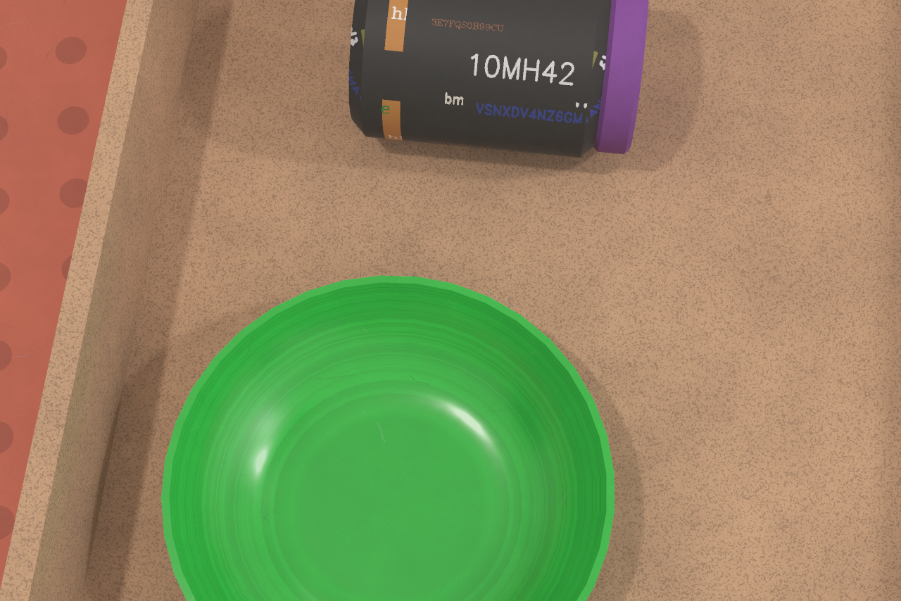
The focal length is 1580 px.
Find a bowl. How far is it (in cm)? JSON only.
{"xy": [388, 455], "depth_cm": 64.0}
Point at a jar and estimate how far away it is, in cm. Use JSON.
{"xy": [499, 73], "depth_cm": 62.7}
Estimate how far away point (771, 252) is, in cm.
67.5
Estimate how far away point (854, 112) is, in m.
0.699
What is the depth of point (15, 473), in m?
0.646
